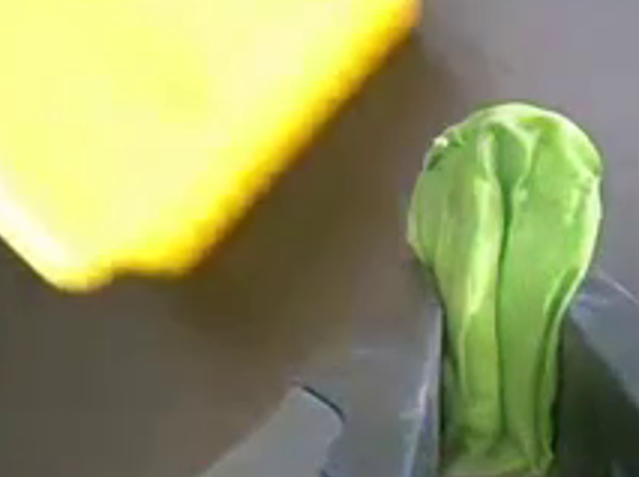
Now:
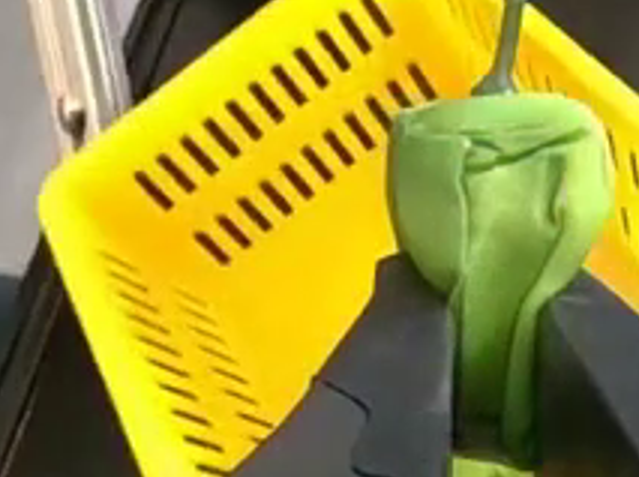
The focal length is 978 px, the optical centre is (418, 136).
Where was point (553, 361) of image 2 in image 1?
on the gripper
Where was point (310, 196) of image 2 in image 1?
out of view
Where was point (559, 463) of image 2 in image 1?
on the gripper
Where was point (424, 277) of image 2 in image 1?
on the gripper
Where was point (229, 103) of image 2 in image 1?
out of view
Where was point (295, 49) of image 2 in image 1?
out of view
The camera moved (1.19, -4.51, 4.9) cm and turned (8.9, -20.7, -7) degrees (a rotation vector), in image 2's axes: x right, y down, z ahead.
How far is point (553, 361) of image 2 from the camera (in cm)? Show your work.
Same point in image 1: it moves with the camera, so can't triangulate
Depth ≈ 8.4 cm
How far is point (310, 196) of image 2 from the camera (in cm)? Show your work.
Same point in image 1: out of view, so can't triangulate
Depth ≈ 25.6 cm
